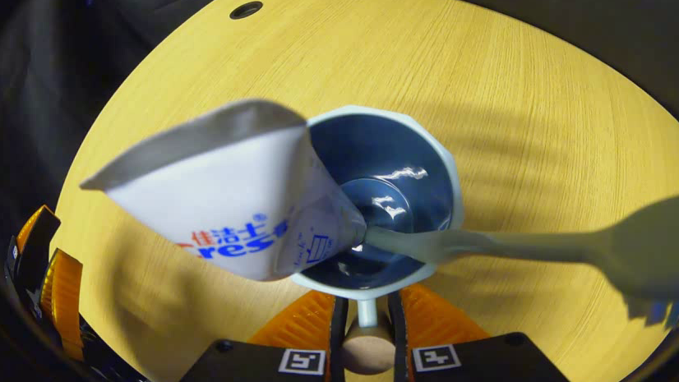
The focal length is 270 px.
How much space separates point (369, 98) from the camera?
0.203 meters

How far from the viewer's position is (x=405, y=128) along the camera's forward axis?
0.096 meters

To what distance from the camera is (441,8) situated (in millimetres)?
228

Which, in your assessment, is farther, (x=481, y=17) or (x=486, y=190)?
(x=481, y=17)

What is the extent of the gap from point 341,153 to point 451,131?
11.3cm

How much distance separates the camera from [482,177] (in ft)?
0.562

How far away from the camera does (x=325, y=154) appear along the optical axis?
0.116 metres

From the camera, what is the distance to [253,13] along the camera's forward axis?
0.269 m

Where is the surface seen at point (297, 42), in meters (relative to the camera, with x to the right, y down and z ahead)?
(-0.048, -0.176, 0.235)

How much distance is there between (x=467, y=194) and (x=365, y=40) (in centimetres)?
19.4

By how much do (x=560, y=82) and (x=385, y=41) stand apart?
196mm

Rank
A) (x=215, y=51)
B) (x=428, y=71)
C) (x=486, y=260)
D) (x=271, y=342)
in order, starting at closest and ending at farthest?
(x=271, y=342), (x=486, y=260), (x=428, y=71), (x=215, y=51)

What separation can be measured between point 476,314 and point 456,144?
0.468 ft

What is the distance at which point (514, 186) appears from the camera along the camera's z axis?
164mm

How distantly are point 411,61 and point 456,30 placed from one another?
8.5 centimetres

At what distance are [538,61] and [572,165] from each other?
0.465 feet

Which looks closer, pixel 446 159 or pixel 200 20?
pixel 446 159

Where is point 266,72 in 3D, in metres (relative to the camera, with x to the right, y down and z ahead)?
(-0.075, -0.129, 0.228)

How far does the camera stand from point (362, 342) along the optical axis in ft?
0.262

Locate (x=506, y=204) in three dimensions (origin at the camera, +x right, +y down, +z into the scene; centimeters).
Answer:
(12.0, 1.4, 16.2)

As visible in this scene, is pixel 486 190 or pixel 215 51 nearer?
pixel 486 190

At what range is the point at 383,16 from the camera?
232 millimetres

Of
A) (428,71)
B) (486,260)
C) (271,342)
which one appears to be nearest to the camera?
(271,342)
